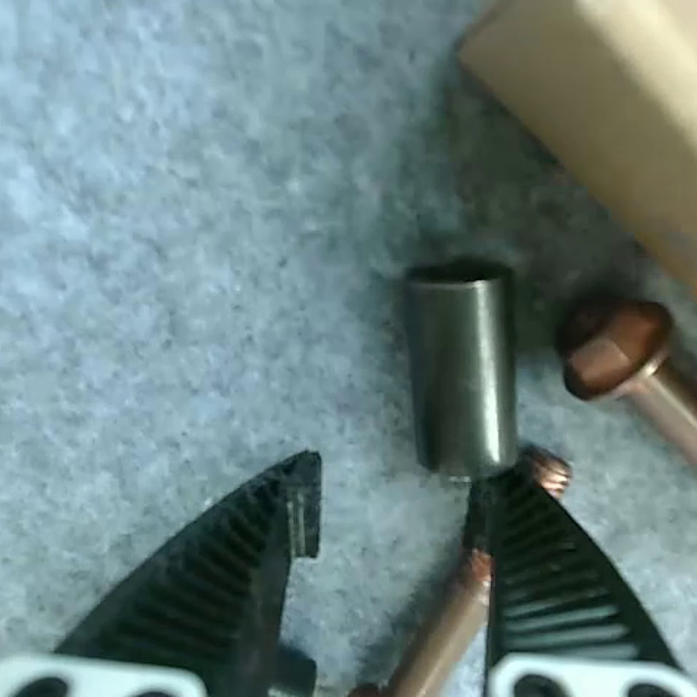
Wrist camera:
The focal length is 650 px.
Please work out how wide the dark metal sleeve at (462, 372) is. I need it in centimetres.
1.7 cm

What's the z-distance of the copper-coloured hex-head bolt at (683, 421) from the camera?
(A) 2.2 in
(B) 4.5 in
(B)

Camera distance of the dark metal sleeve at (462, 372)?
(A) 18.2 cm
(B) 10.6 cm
(B)

